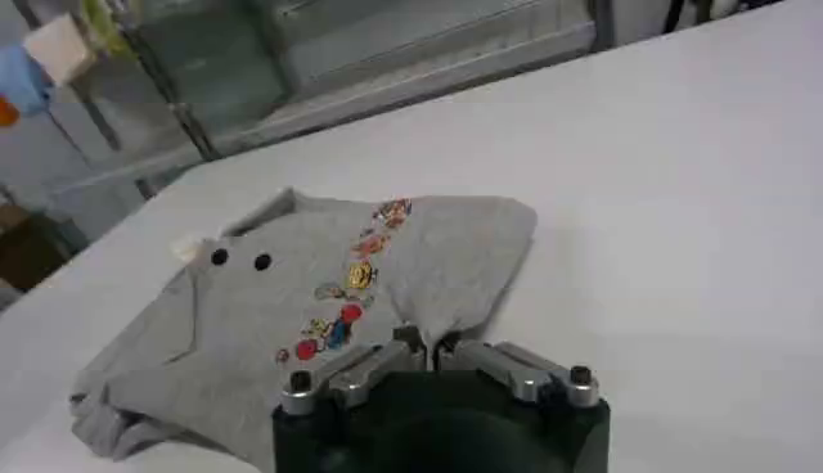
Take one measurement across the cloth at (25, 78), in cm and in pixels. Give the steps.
Physical size ~ 19.0 cm
Edges: (25, 50), (25, 115)
Apparent size = 115 - 50 = 65 px
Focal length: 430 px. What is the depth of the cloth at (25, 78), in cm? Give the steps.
Depth = focal length * physical size / apparent size = 430 * 19.0 / 65 = 125.7 cm
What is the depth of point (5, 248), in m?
1.60
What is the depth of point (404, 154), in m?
0.47
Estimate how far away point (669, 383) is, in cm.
17.1
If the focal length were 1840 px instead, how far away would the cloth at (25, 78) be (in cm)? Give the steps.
Depth = focal length * physical size / apparent size = 1840 * 19.0 / 65 = 537.8 cm
